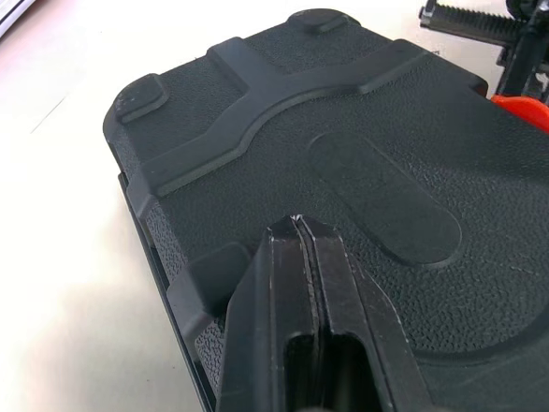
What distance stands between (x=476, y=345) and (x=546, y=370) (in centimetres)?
1.4

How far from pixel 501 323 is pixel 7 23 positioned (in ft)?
1.225

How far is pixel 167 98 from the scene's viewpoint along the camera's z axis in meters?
0.156

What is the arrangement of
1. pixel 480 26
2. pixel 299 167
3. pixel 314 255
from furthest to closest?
pixel 480 26 > pixel 299 167 > pixel 314 255

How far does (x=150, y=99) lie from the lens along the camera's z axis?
15.4 centimetres

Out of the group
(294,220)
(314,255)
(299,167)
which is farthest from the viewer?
(299,167)

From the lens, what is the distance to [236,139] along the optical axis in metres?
0.129

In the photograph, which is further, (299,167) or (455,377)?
(299,167)

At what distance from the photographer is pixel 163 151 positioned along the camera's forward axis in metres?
0.135

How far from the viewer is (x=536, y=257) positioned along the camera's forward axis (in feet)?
0.313

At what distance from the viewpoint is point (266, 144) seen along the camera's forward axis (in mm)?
128

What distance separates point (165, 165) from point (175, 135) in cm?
1.7

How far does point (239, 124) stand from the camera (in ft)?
0.439

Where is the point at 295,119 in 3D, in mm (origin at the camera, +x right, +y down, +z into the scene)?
(7, -31, 134)

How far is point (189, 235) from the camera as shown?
0.112 metres

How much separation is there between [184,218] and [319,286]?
2.47 inches

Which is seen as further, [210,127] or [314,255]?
[210,127]

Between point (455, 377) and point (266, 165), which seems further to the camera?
point (266, 165)

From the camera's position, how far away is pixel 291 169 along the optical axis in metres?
0.121

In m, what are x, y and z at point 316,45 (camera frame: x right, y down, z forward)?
(0.019, -0.072, 0.165)

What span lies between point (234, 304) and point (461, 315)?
0.058 m

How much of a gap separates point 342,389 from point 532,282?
0.062m

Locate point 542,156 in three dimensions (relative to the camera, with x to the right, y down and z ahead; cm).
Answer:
(8.2, -1.5, 11.3)
